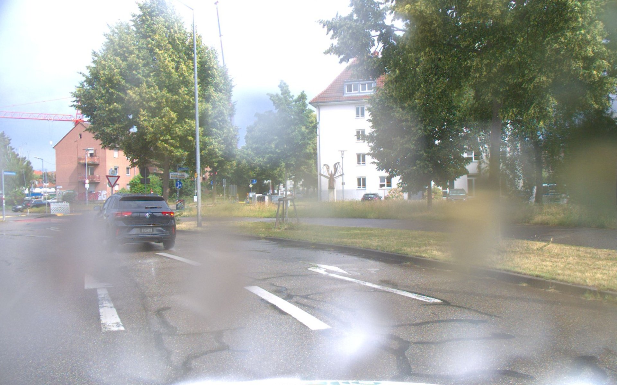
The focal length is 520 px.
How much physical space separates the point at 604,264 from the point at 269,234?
1099 cm

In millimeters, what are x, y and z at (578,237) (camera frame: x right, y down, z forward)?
(7523, 1302, 14749)

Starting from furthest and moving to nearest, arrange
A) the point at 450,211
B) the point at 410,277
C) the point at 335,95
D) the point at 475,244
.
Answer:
the point at 335,95, the point at 450,211, the point at 475,244, the point at 410,277

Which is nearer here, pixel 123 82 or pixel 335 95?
pixel 123 82

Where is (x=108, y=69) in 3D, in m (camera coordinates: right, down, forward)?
(-9.89, -5.49, 24.96)

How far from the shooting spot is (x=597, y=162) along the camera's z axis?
1127 inches

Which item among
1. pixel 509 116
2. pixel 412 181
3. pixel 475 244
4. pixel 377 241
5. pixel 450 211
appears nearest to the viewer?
pixel 509 116

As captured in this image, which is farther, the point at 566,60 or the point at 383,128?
the point at 383,128

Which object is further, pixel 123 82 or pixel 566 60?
pixel 123 82

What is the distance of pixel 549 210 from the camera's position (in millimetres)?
20337

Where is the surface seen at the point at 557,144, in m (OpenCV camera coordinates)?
(13.14, -2.33, 27.97)

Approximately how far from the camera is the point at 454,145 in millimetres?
25516

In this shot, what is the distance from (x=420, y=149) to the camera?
25.8m

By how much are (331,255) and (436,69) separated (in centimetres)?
625

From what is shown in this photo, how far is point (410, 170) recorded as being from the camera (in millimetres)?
25410

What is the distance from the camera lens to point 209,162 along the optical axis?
26.4 metres

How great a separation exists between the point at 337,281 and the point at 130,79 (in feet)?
65.7

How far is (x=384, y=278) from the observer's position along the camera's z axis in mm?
9463

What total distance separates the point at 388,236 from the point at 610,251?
645 centimetres

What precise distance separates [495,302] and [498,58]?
5543 mm

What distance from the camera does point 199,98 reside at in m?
29.0

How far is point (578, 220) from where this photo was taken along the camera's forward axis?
17.9 metres

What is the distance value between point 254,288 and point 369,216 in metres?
18.4
